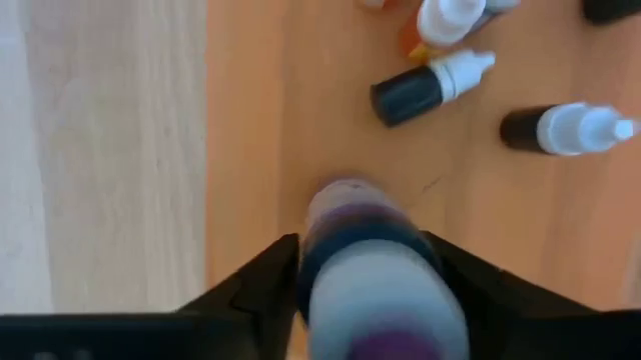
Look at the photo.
lateral and vertical fingertip move to the bottle at pixel (433, 84) = 1 inch right; 2 inches up
